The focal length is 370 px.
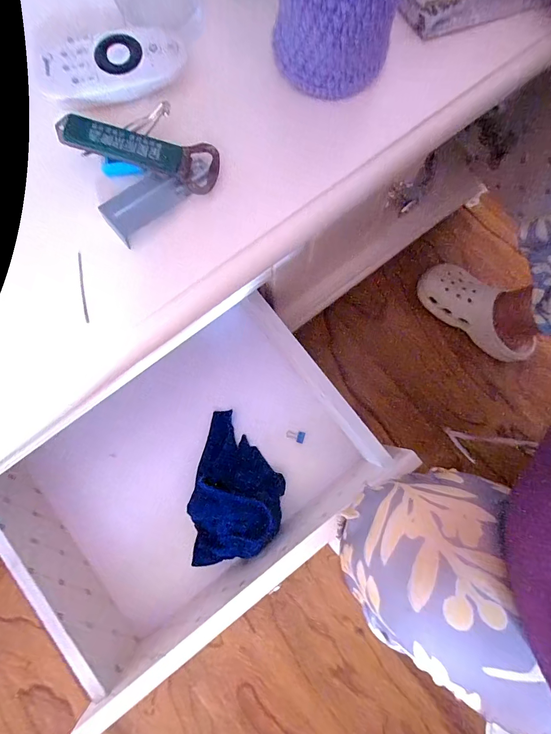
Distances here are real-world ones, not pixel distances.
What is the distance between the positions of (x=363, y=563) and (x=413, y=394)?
50.2 centimetres

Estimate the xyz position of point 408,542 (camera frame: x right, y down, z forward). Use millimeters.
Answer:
(89, 119, 246)

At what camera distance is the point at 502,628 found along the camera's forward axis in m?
0.226

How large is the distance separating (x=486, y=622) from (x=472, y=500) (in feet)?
0.246

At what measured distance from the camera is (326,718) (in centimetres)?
60.7

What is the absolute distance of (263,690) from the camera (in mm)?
610

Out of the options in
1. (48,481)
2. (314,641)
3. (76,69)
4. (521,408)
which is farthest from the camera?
(521,408)

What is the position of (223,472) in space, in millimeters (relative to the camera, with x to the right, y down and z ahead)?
(-68, 137, 471)

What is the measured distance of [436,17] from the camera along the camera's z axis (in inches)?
10.97

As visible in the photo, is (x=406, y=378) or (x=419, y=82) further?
(x=406, y=378)

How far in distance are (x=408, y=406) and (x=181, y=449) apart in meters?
0.431

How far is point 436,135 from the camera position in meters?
0.291

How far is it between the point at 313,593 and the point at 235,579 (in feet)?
0.905

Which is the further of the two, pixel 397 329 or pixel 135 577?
pixel 397 329

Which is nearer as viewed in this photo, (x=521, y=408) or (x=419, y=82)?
(x=419, y=82)

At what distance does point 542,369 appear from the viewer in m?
0.696

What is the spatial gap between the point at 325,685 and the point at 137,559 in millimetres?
397

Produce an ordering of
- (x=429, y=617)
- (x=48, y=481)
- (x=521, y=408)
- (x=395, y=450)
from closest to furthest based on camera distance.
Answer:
(x=429, y=617) < (x=395, y=450) < (x=48, y=481) < (x=521, y=408)

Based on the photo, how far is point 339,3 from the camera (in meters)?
0.225

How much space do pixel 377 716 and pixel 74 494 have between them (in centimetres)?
61.4

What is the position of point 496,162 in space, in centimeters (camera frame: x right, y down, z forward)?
(33.0, -30.6, 54.5)

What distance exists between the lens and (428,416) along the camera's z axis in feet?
2.291

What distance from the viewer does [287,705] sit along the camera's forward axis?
608 millimetres
